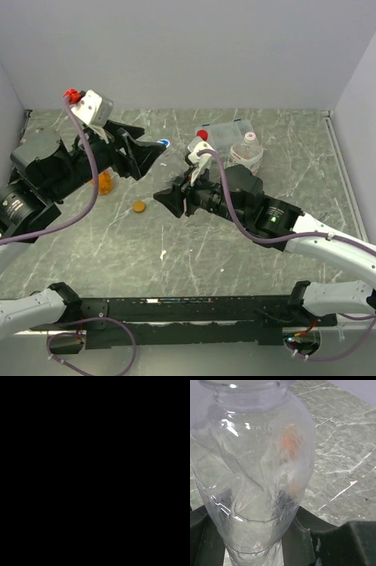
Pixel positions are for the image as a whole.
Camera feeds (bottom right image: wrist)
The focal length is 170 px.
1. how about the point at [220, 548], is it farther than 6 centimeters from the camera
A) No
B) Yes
B)
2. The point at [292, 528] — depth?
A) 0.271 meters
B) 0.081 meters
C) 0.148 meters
B)
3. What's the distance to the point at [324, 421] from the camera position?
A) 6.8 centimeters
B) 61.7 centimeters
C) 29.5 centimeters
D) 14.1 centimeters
B)
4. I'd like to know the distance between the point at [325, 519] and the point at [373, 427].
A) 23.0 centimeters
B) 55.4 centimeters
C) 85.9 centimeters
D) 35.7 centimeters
D)
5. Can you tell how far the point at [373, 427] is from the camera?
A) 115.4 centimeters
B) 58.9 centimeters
B)
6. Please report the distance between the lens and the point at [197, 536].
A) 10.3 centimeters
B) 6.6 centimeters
B)
